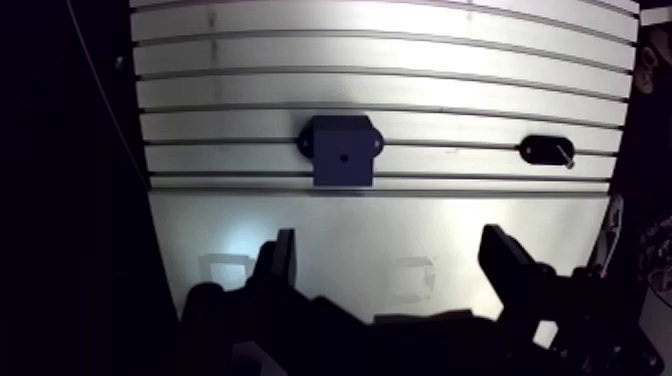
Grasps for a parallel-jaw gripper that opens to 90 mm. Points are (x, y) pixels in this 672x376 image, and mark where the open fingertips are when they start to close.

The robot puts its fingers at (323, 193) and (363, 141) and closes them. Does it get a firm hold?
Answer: No

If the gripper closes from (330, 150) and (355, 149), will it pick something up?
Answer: No

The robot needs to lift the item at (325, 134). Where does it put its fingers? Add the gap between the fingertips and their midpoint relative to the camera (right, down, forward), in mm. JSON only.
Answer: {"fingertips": [[308, 150], [377, 149]], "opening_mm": 90, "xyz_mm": [28, -55, 495]}

